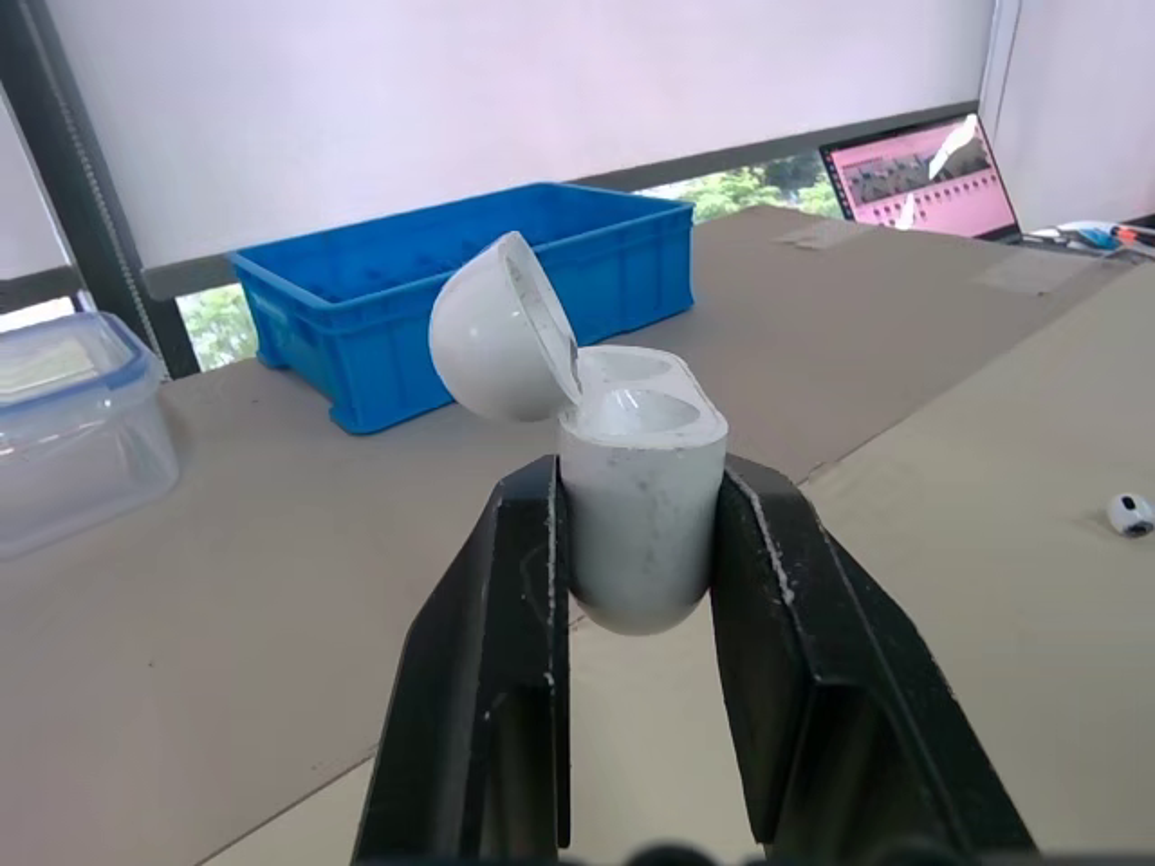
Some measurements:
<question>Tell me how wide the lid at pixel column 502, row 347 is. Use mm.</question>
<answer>roughly 17 millimeters</answer>
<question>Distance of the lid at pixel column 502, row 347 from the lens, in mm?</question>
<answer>roughly 78 millimeters</answer>
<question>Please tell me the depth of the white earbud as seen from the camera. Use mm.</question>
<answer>roughly 281 millimeters</answer>
